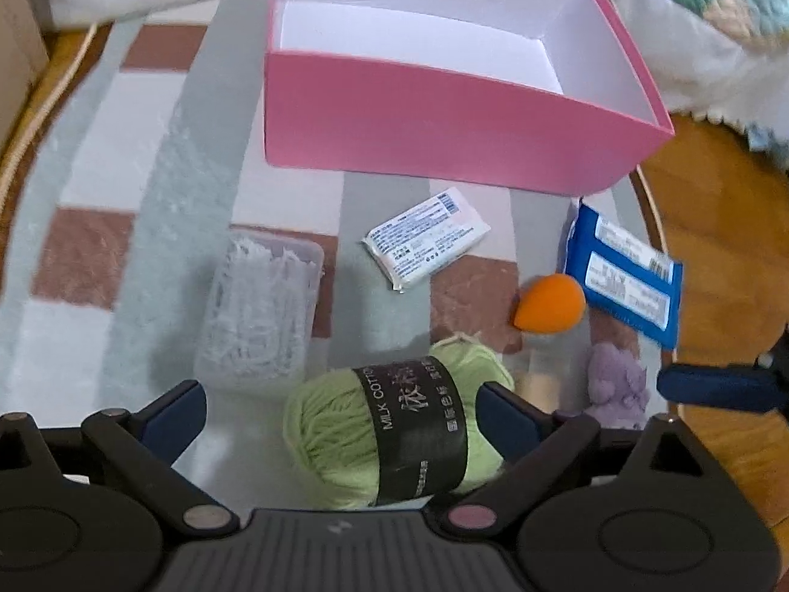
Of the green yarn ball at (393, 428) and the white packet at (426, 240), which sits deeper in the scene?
The white packet is the more distant one.

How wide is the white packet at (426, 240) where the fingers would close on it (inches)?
About 1.6 in, judging by the image.

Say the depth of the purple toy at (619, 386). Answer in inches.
Approximately 9.7 in.

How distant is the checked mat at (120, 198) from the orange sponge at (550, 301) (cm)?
approx 28.6 cm

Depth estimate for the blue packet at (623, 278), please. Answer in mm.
About 295 mm from the camera.

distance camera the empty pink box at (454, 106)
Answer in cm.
Roughly 23.8 cm from the viewpoint.

